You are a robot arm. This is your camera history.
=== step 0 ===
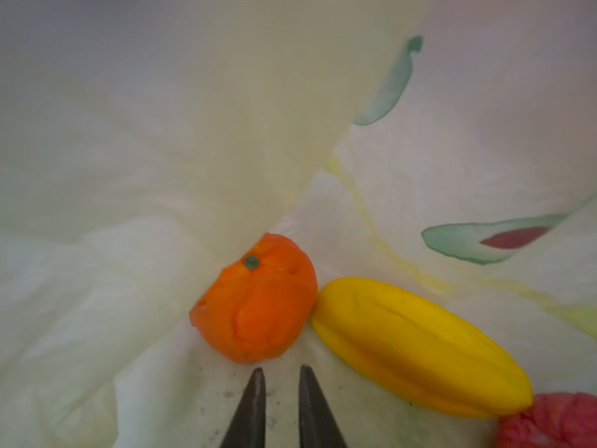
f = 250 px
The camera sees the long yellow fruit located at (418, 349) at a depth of 136 mm.
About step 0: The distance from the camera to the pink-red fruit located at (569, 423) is 119 mm.
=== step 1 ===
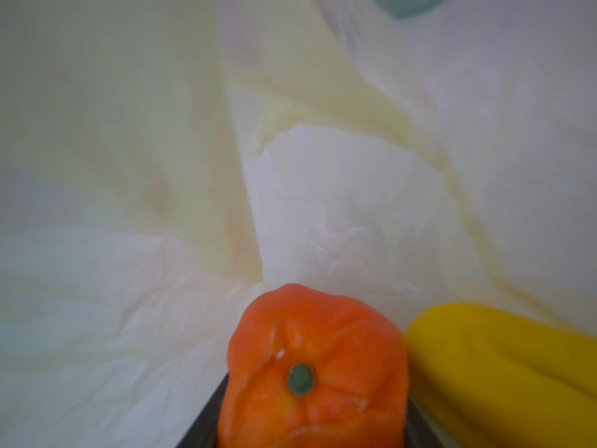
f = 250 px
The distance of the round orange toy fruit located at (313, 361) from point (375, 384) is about 17 mm.
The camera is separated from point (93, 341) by 164 mm.
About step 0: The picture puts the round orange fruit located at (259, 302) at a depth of 129 mm.
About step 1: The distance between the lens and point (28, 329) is 179 mm.
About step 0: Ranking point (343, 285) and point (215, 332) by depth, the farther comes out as point (343, 285).
